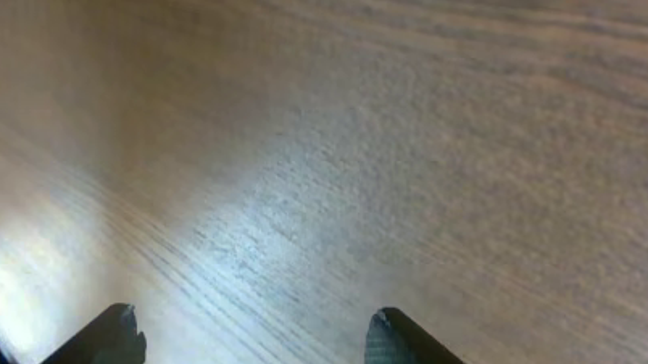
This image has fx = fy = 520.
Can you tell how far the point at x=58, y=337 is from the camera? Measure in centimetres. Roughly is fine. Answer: 46 centimetres
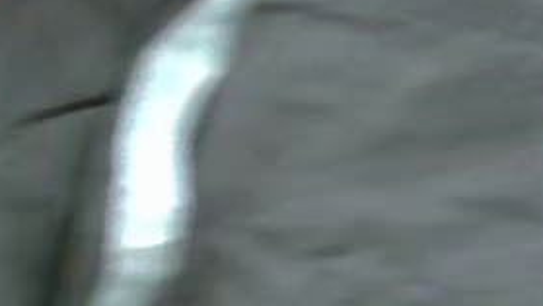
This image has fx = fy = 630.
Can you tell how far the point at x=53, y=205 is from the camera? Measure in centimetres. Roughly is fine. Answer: 26 centimetres
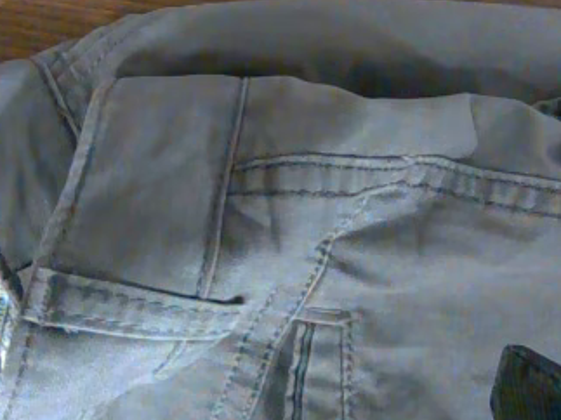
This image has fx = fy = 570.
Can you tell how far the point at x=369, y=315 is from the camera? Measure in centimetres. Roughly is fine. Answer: 18 centimetres
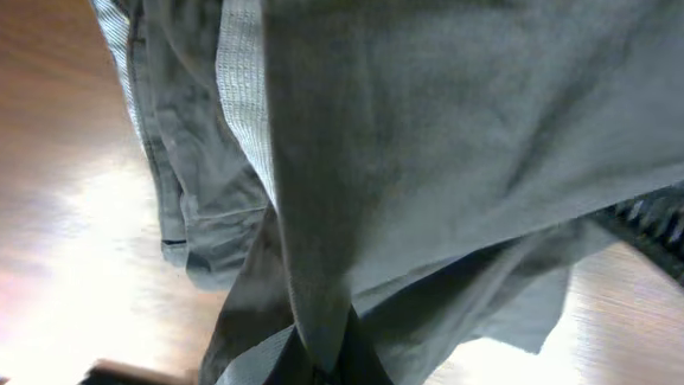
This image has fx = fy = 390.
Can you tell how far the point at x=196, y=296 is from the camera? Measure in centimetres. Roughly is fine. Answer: 34 centimetres
